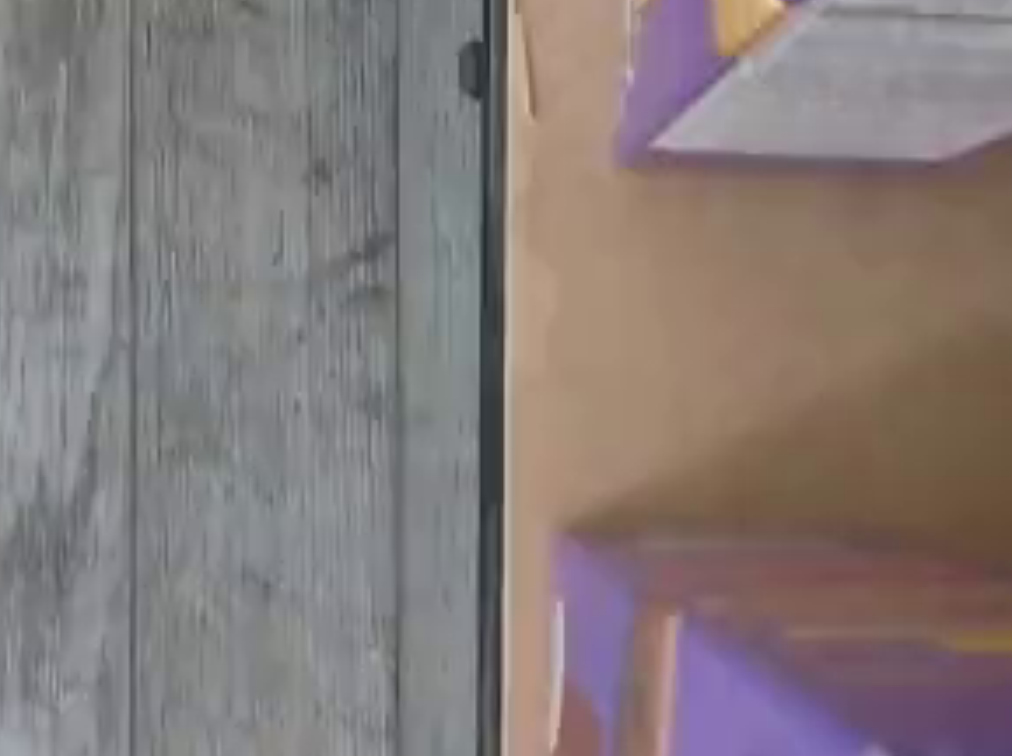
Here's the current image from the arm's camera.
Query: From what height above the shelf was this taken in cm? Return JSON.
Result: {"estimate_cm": 31.2}
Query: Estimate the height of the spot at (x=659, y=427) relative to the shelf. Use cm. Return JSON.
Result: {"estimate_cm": 0.0}
